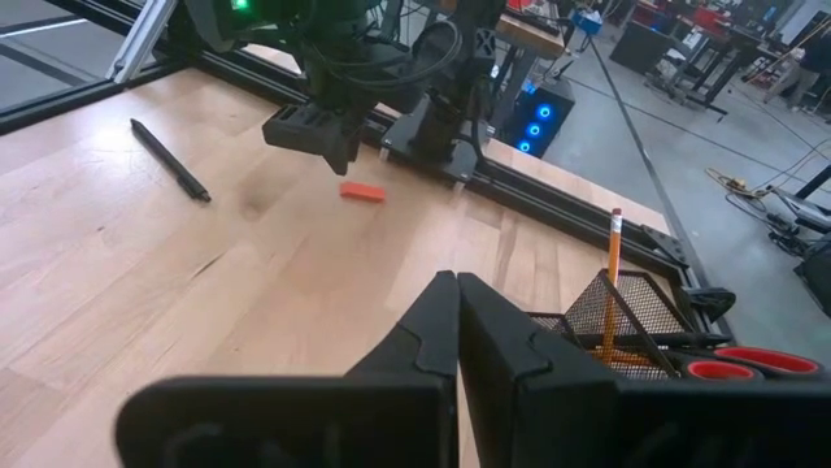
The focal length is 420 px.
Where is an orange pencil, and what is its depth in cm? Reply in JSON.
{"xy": [613, 278], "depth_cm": 34.0}
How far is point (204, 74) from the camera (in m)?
0.570
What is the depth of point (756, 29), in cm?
448.8
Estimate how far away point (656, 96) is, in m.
5.068
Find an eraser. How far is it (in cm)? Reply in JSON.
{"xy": [361, 194], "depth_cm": 47.4}
